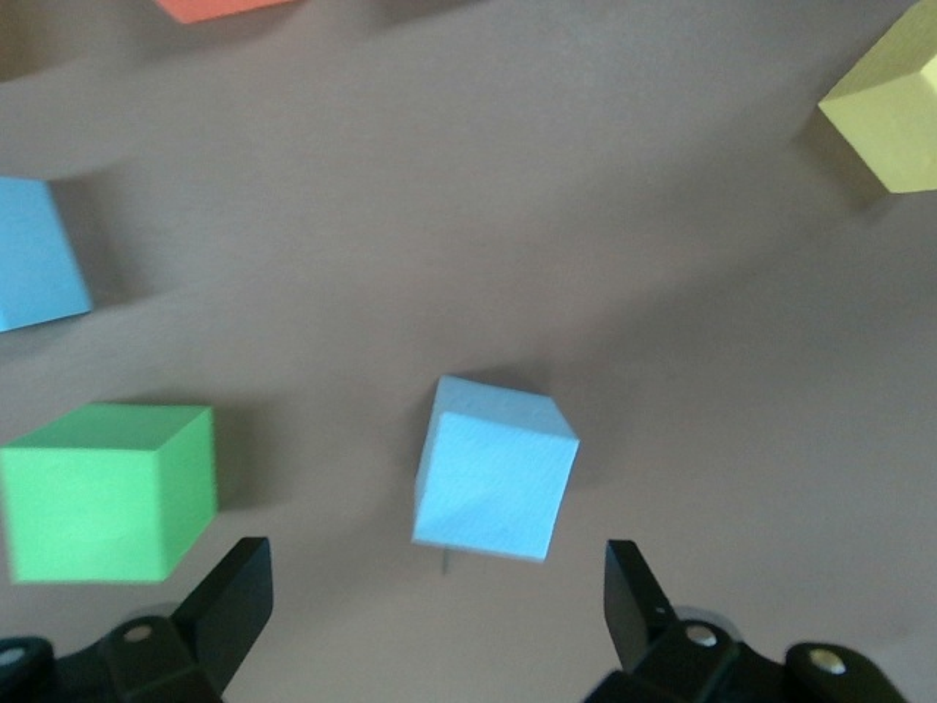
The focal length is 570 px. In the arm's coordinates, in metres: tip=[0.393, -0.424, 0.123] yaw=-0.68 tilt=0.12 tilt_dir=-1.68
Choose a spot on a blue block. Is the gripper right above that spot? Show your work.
Blue block: at (499, 453)
Where the gripper would land: (436, 475)
Error right in the picture ≈ 0.027 m
Error up in the picture ≈ 0.009 m
Picture right, in the arm's axes = (cos(yaw), sin(yaw)) = (cos(-0.68), sin(-0.68)) = (0.778, -0.629)
Picture up, in the arm's axes = (-sin(yaw), cos(yaw)) = (0.629, 0.778)
Move = error right × picture right + error up × picture up = 0.027 × (0.778, -0.629) + 0.009 × (0.629, 0.778) = (0.027, -0.010) m
New position = tip + move = (0.393, -0.424) + (0.027, -0.010) = (0.420, -0.434) m
Length of the move = √(0.027² + (-0.010)²) = 0.029 m
Lined up (within 0.02 m)? 0.029 ≥ 0.02, so no
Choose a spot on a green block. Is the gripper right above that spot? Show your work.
Green block: at (109, 489)
Where the gripper would land: (436, 475)
Error right in the picture ≈ -0.132 m
Error up in the picture ≈ -0.001 m
Picture right, in the arm's axes = (cos(yaw), sin(yaw)) = (cos(-0.68), sin(-0.68)) = (0.778, -0.629)
Picture up, in the arm's axes = (-sin(yaw), cos(yaw)) = (0.629, 0.778)
Move = error right × picture right + error up × picture up = -0.132 × (0.778, -0.629) + (-0.001) × (0.629, 0.778) = (-0.103, 0.082) m
New position = tip + move = (0.393, -0.424) + (-0.103, 0.082) = (0.290, -0.342) m
Length of the move = √((-0.103)² + 0.082²) = 0.132 m
Lined up (within 0.02 m)? 0.132 ≥ 0.02, so no
